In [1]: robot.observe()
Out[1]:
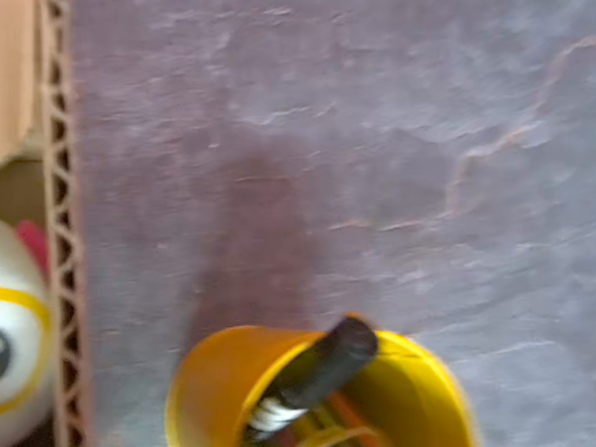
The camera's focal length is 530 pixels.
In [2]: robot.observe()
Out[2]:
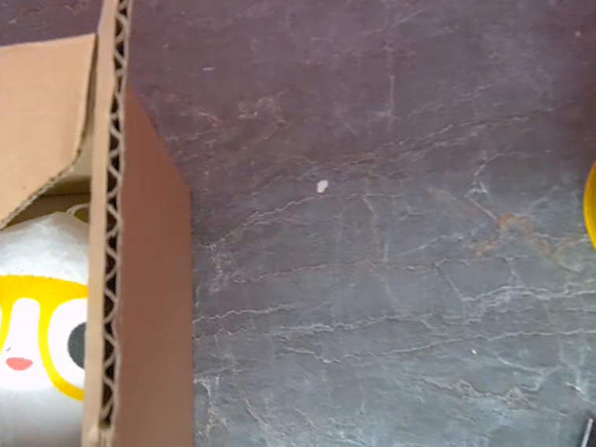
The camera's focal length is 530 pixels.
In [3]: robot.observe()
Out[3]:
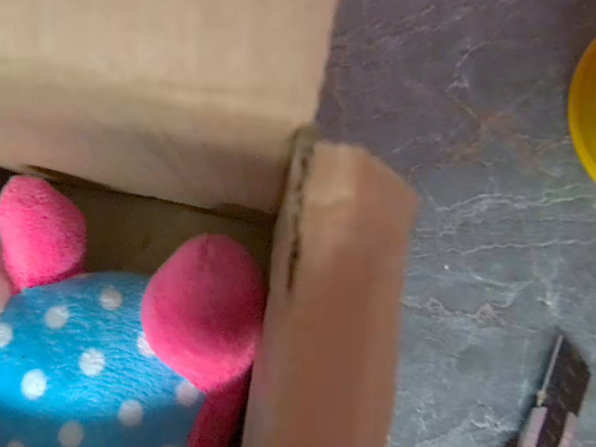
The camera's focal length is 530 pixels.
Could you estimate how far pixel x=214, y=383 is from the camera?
Roughly 0.161 m
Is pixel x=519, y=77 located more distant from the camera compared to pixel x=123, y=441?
Yes
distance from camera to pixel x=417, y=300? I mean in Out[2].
Roughly 0.309 m
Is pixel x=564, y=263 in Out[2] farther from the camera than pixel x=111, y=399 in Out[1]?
Yes
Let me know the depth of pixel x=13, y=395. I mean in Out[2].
Roughly 0.203 m
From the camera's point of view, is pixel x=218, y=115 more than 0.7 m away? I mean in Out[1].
No
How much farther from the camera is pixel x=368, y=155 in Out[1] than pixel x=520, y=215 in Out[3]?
0.061 m
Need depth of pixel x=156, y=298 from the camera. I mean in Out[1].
Roughly 0.280 m
